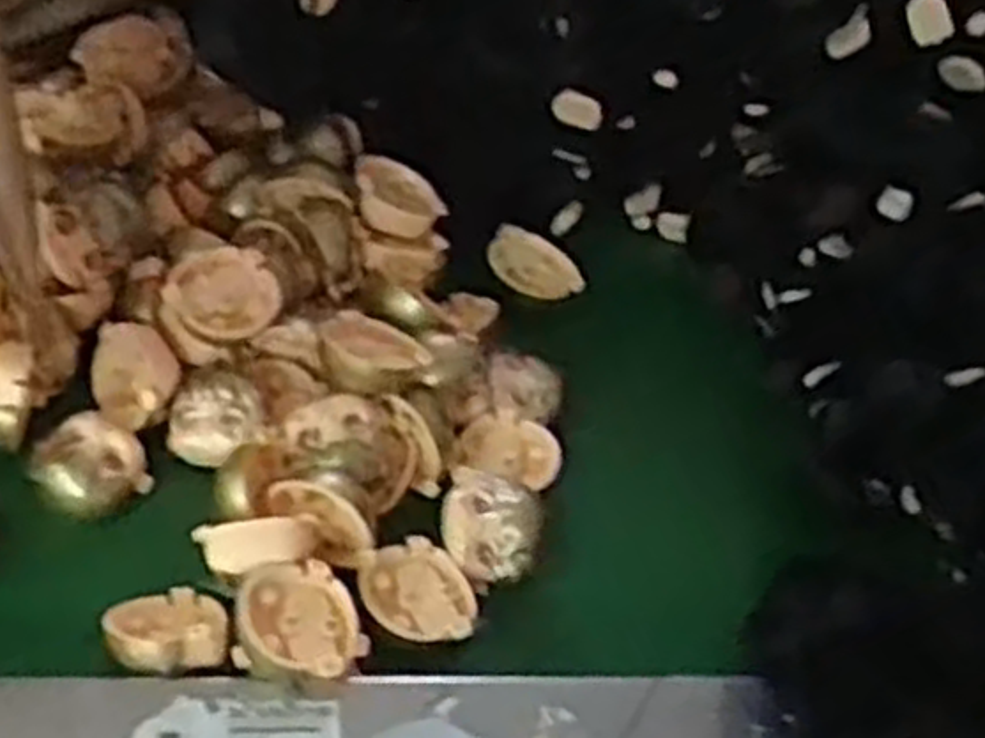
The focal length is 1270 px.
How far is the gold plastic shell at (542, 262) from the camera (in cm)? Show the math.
Endpoints: (492, 237), (579, 293)
True size ≈ 5.6 cm
Size in the image = √((579 - 492)² + (293 - 237)²) = 103 px
Depth = focal length × true size / size in the image = 1270 × 5.6 / 103 = 69.0 cm
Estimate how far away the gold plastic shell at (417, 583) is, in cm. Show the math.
Endpoints: (357, 589), (473, 589)
True size ≈ 4.9 cm
Size in the image = 473 - 357 = 116 px
Depth = focal length × true size / size in the image = 1270 × 4.9 / 116 = 53.6 cm
